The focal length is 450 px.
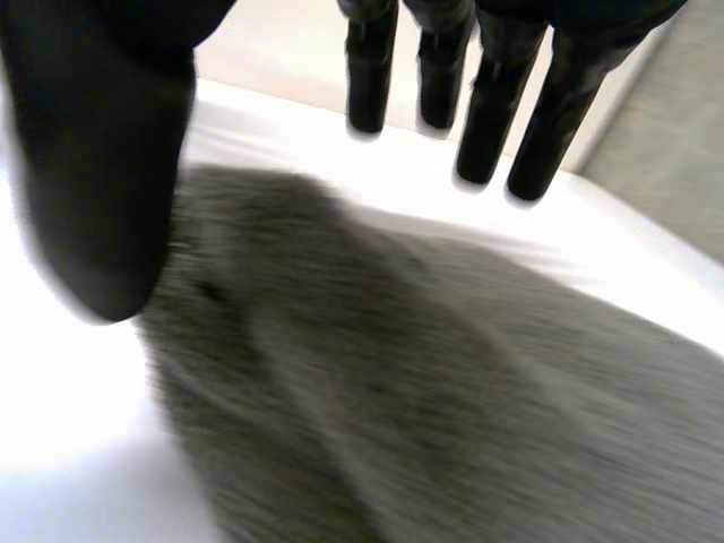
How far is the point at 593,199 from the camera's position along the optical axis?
27.27 inches

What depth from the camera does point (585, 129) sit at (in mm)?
789

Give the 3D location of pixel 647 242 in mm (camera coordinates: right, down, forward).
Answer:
(387, -34, 590)

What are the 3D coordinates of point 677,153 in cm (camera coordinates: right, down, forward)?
(49.9, -17.9, 69.0)

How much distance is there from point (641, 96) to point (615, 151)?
94 mm

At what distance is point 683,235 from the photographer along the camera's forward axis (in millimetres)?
667

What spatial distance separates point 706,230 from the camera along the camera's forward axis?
64.0 centimetres

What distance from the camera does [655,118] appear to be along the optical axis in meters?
0.729

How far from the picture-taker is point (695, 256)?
61.0 cm

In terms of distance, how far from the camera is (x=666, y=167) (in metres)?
0.703

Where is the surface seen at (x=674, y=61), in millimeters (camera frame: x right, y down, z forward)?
(509, -331, 709)

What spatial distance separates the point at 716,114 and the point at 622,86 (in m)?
0.168

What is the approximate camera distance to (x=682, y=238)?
0.667m

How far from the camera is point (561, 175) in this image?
0.784 m
